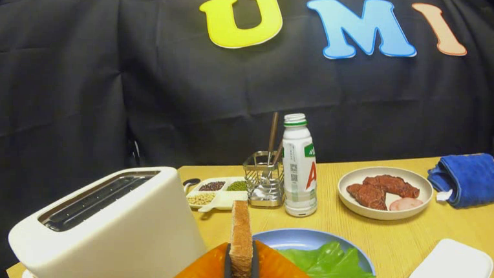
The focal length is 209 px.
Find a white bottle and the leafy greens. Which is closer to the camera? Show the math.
White bottle: pixel (299, 168), depth ≈ 33.7 cm
Leafy greens: pixel (332, 265), depth ≈ 20.2 cm
Depths: 20.2 < 33.7
Closer: leafy greens
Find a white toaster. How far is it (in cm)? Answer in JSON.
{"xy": [109, 232], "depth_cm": 12.5}
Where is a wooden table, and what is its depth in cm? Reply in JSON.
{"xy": [406, 230], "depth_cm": 24.3}
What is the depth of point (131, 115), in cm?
86.9
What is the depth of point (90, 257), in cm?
10.1
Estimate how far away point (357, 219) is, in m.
0.313
